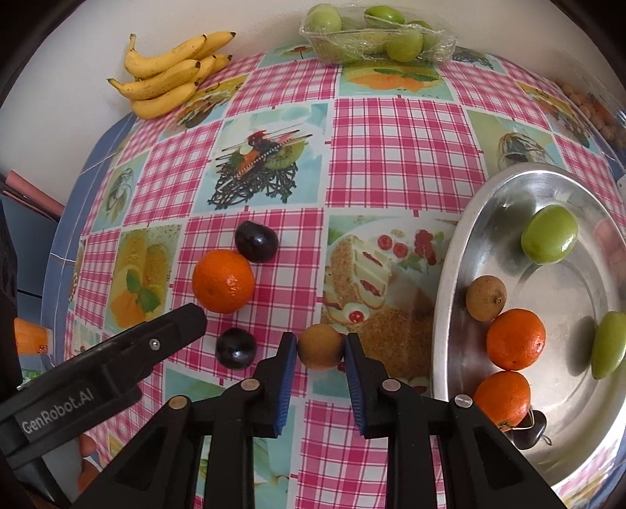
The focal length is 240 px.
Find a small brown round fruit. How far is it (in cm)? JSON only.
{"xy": [321, 346], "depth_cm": 11.6}
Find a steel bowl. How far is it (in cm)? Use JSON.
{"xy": [449, 274], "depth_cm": 10.2}
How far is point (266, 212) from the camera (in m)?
0.169
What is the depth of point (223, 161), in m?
0.196
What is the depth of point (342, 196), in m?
0.159
